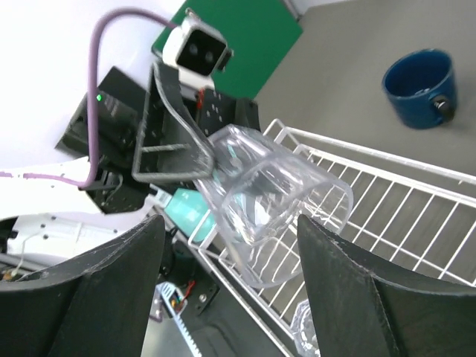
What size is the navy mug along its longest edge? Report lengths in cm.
about 11.6 cm

